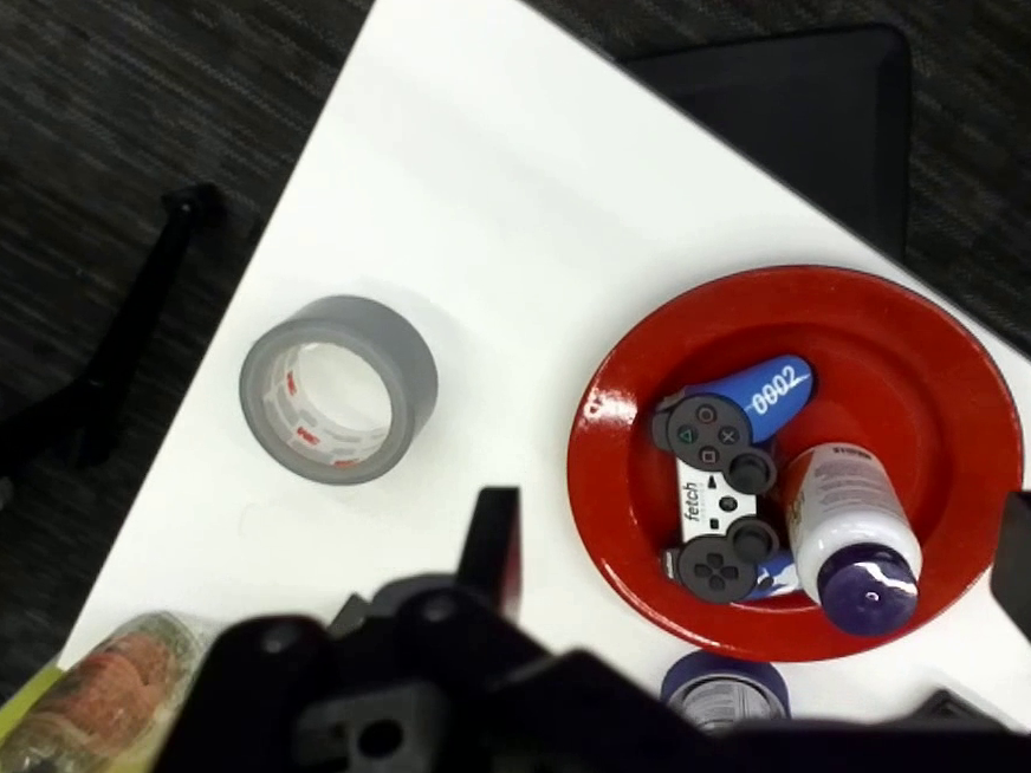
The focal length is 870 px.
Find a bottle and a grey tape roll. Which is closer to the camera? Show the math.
Bottle: pixel (849, 507), depth: about 45.5 cm
Grey tape roll: pixel (342, 389), depth: about 53.9 cm
Compare the depths: 45.5 < 53.9
Answer: bottle
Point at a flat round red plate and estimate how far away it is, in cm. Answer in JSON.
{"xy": [908, 343], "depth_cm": 48.4}
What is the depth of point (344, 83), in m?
0.47
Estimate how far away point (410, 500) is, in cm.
56.5
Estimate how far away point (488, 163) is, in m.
0.48
